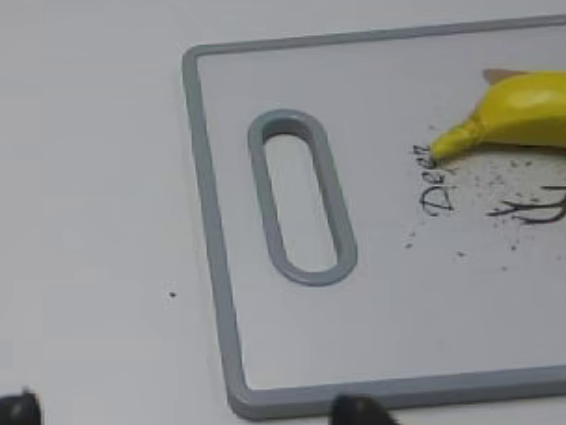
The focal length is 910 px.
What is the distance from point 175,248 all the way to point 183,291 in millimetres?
24

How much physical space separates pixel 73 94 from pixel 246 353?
0.186m

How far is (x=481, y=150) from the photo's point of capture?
465 millimetres

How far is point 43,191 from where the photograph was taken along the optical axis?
1.441 feet

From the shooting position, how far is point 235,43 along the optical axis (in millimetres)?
509

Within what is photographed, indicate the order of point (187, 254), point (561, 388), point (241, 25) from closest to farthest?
1. point (561, 388)
2. point (187, 254)
3. point (241, 25)

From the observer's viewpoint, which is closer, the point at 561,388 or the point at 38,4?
the point at 561,388

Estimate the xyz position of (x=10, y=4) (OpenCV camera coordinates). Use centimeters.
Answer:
(-16.1, -12.3, 52.9)

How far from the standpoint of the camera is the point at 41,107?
0.476 metres

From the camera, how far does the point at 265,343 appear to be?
1.270 ft

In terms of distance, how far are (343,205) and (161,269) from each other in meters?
0.091

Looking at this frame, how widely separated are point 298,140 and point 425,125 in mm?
64

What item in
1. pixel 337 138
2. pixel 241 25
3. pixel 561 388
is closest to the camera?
pixel 561 388

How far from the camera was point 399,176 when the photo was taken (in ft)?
1.480

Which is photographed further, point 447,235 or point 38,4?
point 38,4

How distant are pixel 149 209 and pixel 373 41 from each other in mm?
166

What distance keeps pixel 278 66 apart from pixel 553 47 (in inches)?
5.84

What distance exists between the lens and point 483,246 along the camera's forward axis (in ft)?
1.400

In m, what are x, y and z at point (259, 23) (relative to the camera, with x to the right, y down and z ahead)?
(-0.014, -0.109, 0.529)

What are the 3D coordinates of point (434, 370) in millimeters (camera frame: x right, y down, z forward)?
(61, 64, 385)

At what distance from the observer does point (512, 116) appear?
451 mm

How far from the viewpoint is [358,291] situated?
0.407 m
